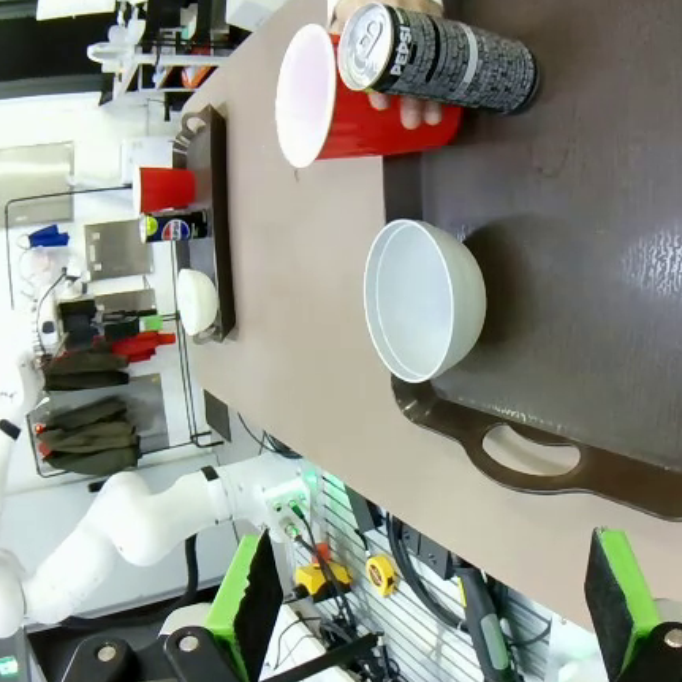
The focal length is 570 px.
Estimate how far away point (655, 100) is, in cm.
26.4
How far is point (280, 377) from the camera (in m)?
0.761
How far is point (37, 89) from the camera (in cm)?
296.8
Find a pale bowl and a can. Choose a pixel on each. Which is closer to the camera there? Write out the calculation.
Pale bowl: pixel (424, 299), depth: about 44.0 cm
Can: pixel (440, 54), depth: about 27.6 cm
Depths: 27.6 < 44.0
Answer: can
